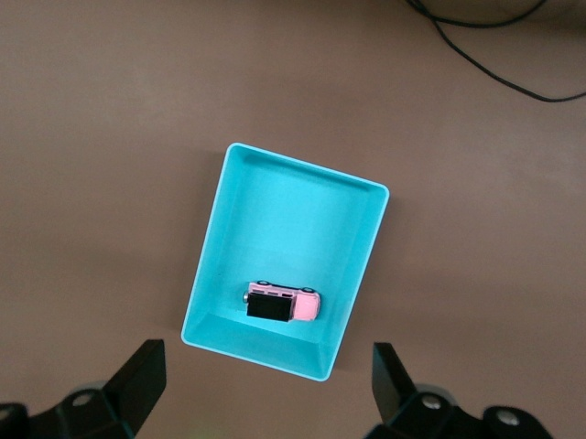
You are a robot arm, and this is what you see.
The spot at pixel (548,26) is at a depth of 56 cm.
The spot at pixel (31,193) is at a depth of 62 cm.
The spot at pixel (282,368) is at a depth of 55 cm.
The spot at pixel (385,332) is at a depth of 63 cm.
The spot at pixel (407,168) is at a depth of 59 cm.
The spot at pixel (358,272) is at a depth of 52 cm.
